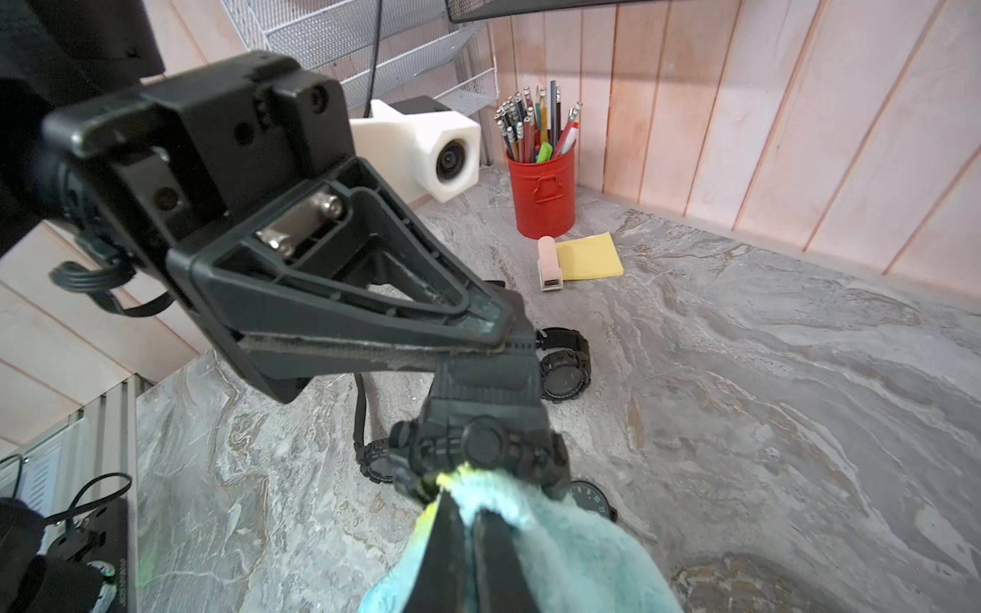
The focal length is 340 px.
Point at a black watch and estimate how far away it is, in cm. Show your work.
Position in the image: (567, 369)
Endpoints: (560, 327), (569, 399)
Span in pixels = sqrt((569 - 560)^2 + (399 - 327)^2) = 73 px
True span: about 7.3 cm
Depth = focal length * true span / span in pixels = 340 * 7.3 / 73 = 34.0 cm
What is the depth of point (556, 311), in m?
0.43
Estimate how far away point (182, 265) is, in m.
0.09
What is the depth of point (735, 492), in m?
0.27
